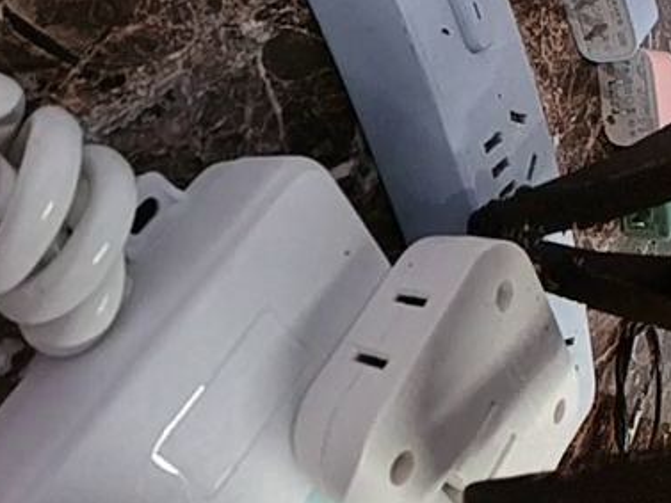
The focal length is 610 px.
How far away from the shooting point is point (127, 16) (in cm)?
10.4

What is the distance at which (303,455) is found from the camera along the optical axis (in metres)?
0.094

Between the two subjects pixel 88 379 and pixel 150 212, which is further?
pixel 150 212

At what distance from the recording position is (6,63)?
8.9 cm

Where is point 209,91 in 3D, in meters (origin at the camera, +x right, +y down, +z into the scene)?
(-0.025, -0.032, 0.117)

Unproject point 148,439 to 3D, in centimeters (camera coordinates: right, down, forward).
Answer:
(-2.5, 2.6, 7.8)

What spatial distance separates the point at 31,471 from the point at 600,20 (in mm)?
242

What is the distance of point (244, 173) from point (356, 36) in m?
0.050

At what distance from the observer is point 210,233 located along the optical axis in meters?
0.089

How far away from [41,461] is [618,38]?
0.790 ft

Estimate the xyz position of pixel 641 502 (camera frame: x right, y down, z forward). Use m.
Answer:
(0.042, 0.032, 0.070)

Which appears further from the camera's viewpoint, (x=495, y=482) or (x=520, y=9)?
(x=520, y=9)

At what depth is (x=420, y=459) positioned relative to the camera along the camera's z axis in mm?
95

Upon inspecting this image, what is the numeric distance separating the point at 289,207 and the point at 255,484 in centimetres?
4.4

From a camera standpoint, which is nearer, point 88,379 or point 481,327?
point 88,379

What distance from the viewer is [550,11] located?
21.7 cm

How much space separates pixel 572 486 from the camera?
7.7 centimetres

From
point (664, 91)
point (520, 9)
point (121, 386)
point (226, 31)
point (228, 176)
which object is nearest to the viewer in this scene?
point (121, 386)

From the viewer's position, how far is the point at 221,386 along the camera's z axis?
0.283 ft

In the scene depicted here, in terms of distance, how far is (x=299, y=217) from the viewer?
95mm

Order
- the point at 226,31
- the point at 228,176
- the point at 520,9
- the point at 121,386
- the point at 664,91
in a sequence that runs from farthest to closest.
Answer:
the point at 664,91 → the point at 520,9 → the point at 226,31 → the point at 228,176 → the point at 121,386

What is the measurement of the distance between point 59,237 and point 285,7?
0.268 ft

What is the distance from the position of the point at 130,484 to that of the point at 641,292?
0.118 m
